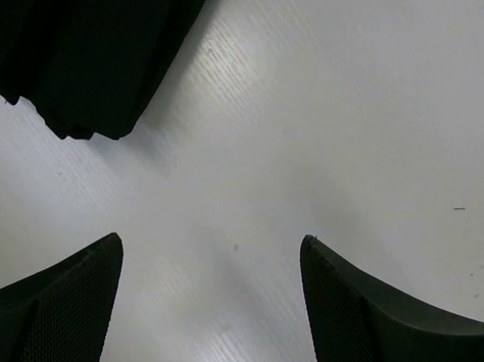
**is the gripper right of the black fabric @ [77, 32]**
Yes.

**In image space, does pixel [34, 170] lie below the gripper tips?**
No.

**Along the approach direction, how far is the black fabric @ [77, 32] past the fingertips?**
153 mm.

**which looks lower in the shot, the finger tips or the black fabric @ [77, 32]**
The finger tips.

